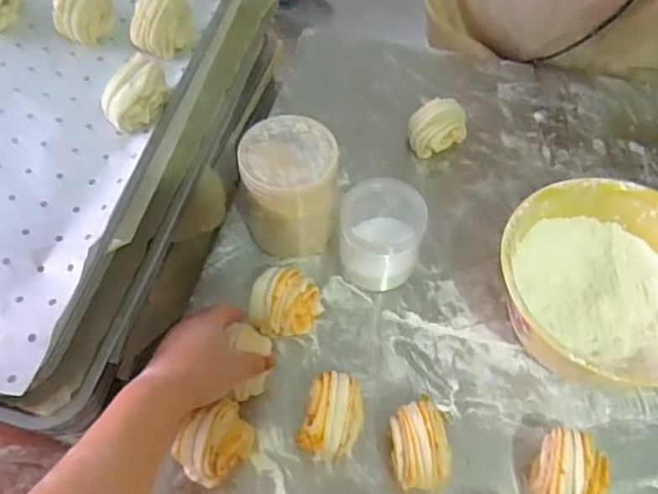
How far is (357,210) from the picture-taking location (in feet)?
1.965

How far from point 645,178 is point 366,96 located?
0.350 metres

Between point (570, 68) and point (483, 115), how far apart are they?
0.155 metres

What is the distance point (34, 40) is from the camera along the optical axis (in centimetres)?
67.2

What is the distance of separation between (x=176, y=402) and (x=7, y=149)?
33.4 centimetres

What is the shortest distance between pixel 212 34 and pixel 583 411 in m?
0.540

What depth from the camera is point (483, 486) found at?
20.57 inches

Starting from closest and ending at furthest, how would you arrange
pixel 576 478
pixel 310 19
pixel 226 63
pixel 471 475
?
1. pixel 576 478
2. pixel 471 475
3. pixel 226 63
4. pixel 310 19

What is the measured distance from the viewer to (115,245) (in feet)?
1.630

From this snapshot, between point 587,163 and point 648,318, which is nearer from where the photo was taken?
point 648,318

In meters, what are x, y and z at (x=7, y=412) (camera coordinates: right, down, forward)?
(-0.249, 0.128, 0.448)

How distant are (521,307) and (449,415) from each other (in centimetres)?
12.1

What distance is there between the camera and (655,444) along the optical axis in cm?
55.0

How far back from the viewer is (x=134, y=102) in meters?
0.568

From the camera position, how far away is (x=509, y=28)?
2.695ft

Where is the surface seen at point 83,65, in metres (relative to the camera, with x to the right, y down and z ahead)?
(-0.274, -0.202, 0.650)

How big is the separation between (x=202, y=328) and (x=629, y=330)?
0.404 metres

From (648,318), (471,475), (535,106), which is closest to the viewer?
(471,475)

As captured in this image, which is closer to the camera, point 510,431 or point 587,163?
point 510,431

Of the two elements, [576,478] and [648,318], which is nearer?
[576,478]

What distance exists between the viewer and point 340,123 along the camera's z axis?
2.541 ft

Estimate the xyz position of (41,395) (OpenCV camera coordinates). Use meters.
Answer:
(-0.230, 0.119, 0.464)

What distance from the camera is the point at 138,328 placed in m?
0.600
